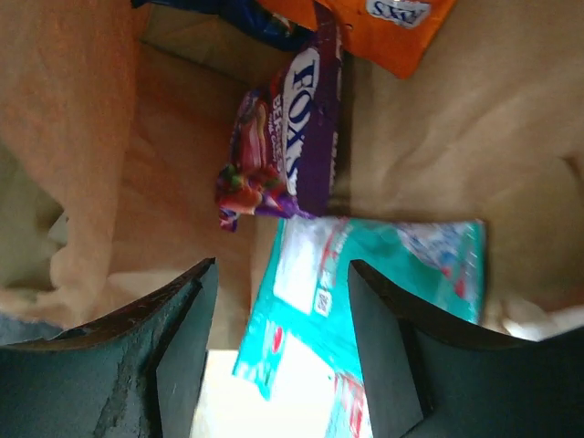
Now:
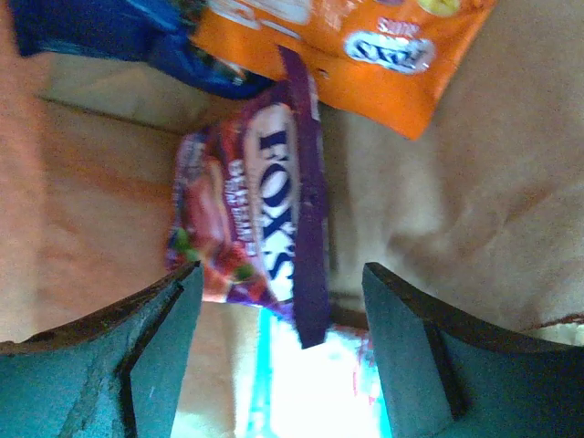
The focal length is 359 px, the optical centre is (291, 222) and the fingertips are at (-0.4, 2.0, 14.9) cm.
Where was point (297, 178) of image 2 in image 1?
[315, 96]
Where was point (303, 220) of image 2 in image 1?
[314, 124]
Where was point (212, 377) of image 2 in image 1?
[236, 268]
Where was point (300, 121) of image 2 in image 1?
[324, 56]
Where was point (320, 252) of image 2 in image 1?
[328, 154]
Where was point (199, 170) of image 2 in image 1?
[251, 115]
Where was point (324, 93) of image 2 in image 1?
[348, 43]
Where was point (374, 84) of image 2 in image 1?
[384, 36]
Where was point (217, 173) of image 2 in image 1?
[263, 112]
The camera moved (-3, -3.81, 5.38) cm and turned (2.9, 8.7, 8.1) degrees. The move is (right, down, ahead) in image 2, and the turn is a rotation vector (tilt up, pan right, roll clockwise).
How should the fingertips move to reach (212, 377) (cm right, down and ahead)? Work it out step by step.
Match in image 1: (236, 268)
Lens distortion: small
Without the rotation = (236, 268) rotated by (-2.9, -8.7, -8.1) degrees = (187, 300)
Shift in y = 300 - 377 = -77 px
Pixels from centre = 300 - 222 = 78 px
Depth = (focal length * move down - pixels from centre * move ahead) / shift = (359 * (-3.81) - 78 * 5.38) / (-77) = (-1367.79 - 419.64) / (-77) = -1787.43 / (-77) = 23.2 cm
Right of the camera = (x - centre x) * depth / focal length = (212 - 291) * 23.2 / 359 = -5.1 cm
Down from the camera = (y - centre y) * depth / focal length = (377 - 222) * 23.2 / 359 = 10.0 cm
Offset = (right, down, depth) - fingertips = (-5.1, 10.0, 23.2) - (-0.4, 2.0, 14.9) = (-4.7, 8.0, 8.3) cm
Between the fingers? no
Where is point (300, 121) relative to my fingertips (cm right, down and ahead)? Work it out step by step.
Match in image 1: (324, 56)
Lens distortion: small
Without the rotation = (324, 56) rotated by (-2.9, -8.7, -8.1) degrees = (247, 78)
Shift in x = 247 - 300 = -53 px
Pixels from centre = 247 - 291 = -44 px
Depth = (focal length * move right - pixels from centre * move ahead) / shift = (359 * (-3) - (-44) * 5.38) / (-53) = (-1077 - (-236.72)) / (-53) = -840.28 / (-53) = 15.9 cm
Right of the camera = (x - centre x) * depth / focal length = (300 - 291) * 15.9 / 359 = 0.4 cm
Down from the camera = (y - centre y) * depth / focal length = (121 - 222) * 15.9 / 359 = -4.5 cm
Offset = (right, down, depth) - fingertips = (0.4, -4.5, 15.9) - (-0.4, 2.0, 14.9) = (0.8, -6.5, 1.0) cm
Between the fingers? no
